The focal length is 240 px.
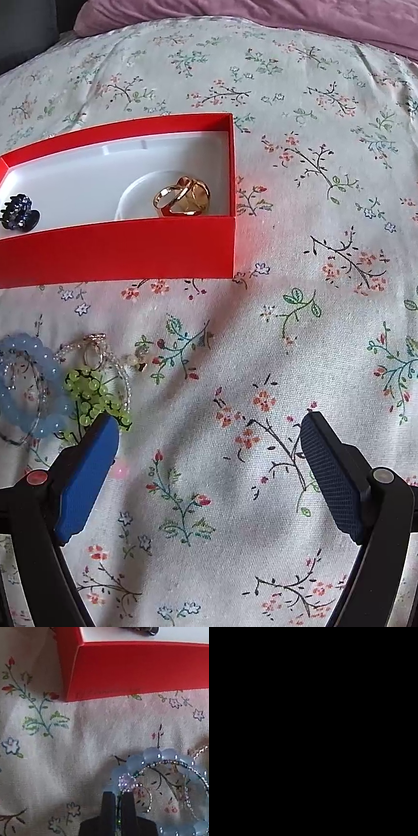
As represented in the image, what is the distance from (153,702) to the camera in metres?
0.152

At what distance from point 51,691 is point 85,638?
41 mm

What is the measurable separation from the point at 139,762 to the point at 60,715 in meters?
0.053

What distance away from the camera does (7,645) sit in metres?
0.135

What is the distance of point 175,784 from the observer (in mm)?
140

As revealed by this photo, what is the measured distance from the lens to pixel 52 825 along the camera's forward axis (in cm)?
11.7

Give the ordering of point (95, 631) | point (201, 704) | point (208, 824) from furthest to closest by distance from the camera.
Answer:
point (201, 704) → point (208, 824) → point (95, 631)

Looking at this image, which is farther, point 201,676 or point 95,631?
point 201,676

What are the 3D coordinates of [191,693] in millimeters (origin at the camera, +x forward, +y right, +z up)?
(162, 61, 27)

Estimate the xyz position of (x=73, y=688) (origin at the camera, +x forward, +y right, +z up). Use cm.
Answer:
(12.5, -1.7, 2.3)

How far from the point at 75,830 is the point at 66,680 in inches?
3.15

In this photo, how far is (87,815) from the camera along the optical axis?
0.124 m

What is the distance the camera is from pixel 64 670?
0.429 feet

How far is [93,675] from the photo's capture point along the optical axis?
0.116 metres

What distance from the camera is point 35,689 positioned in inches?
5.34

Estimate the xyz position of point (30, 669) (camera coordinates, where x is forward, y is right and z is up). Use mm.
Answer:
(137, -44, 37)

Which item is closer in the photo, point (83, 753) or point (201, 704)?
point (83, 753)

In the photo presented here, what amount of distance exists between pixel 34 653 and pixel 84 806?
96mm

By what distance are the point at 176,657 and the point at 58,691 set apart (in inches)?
2.77

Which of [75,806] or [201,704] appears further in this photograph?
[201,704]

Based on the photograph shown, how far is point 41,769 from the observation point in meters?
0.123

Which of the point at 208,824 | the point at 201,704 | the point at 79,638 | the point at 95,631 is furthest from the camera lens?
the point at 201,704

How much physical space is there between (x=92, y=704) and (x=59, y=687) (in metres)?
0.023
